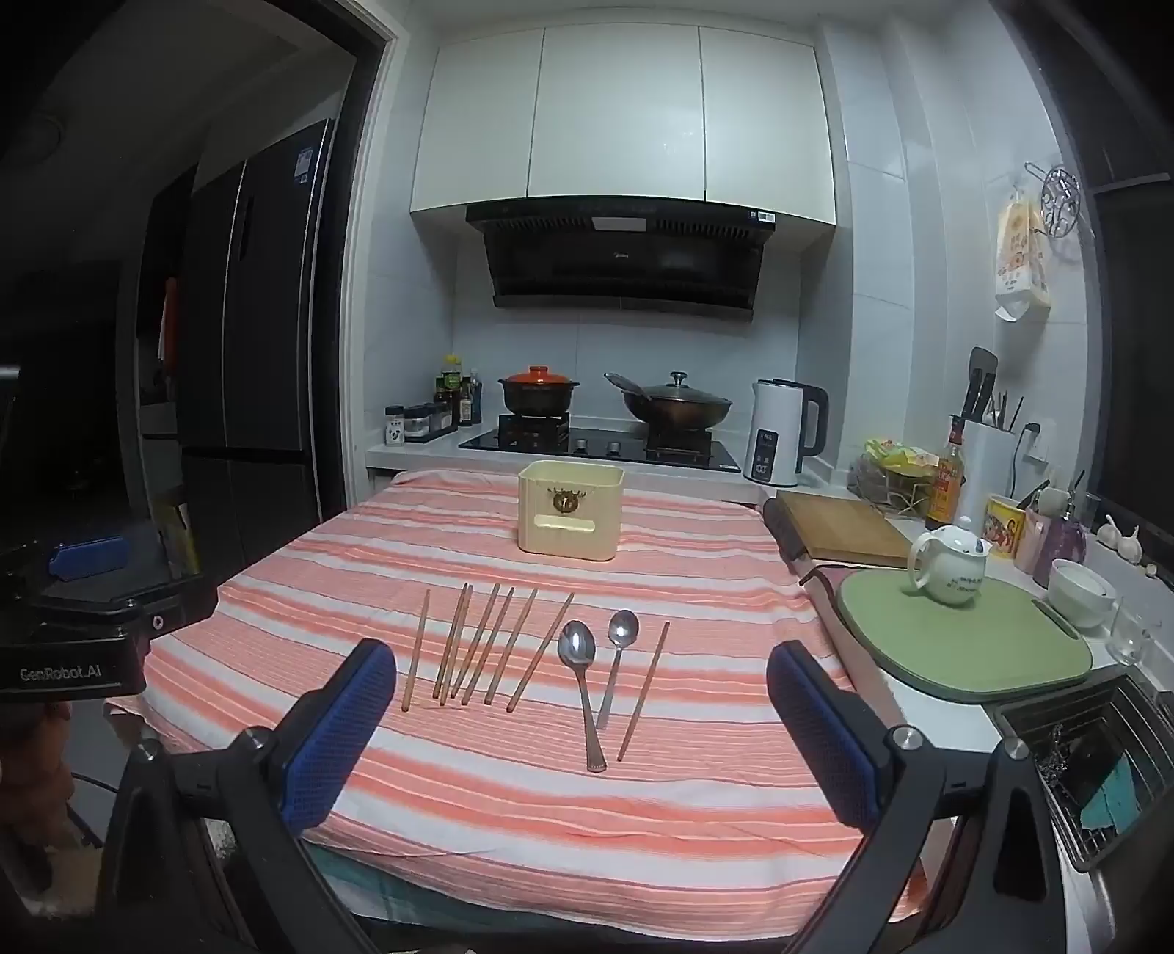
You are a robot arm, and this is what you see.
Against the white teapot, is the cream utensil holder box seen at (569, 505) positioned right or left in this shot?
Left
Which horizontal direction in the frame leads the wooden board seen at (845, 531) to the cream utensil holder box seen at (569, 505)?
Left
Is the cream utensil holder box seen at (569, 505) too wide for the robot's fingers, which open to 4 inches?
Yep
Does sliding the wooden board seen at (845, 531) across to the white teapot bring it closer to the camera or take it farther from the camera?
Closer
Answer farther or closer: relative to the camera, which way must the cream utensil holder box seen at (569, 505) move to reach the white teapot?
Closer
